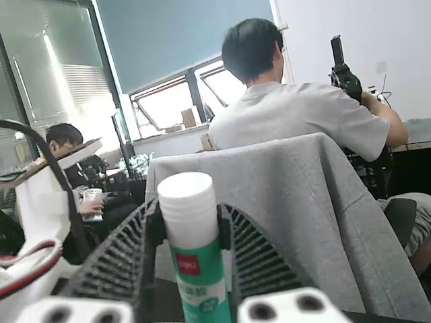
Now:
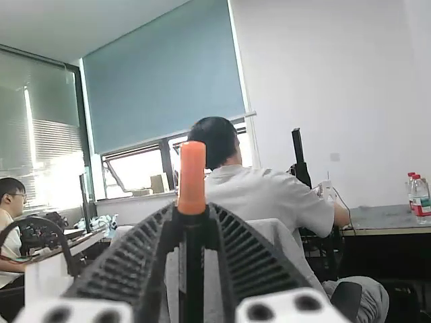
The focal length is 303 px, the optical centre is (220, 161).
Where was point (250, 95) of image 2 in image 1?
[279, 5]
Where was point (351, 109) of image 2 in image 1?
[401, 6]
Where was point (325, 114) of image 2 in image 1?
[370, 16]
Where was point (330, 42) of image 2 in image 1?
out of view
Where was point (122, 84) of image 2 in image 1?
[138, 14]
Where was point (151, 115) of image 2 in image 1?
[172, 45]
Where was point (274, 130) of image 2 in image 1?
[309, 43]
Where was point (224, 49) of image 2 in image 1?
out of view
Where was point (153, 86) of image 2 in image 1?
[171, 11]
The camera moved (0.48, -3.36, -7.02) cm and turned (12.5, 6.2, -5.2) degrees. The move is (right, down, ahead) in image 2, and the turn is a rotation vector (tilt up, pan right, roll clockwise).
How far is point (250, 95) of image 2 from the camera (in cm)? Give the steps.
Match in image 1: (279, 5)
Lens distortion: small
With the camera's turn undone = (279, 5) rotated by (-12.5, -6.2, 5.2) degrees = (252, 87)
Shift in y = 87 - 95 = -8 px, too small to triangulate
Depth by eye ≈ 209.8 cm
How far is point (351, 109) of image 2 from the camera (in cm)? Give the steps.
Match in image 1: (401, 6)
Lens distortion: small
With the camera's turn undone = (401, 6) rotated by (-12.5, -6.2, 5.2) degrees = (357, 101)
Shift in y = 101 - 109 = -8 px, too small to triangulate
Depth by eye ≈ 176.3 cm
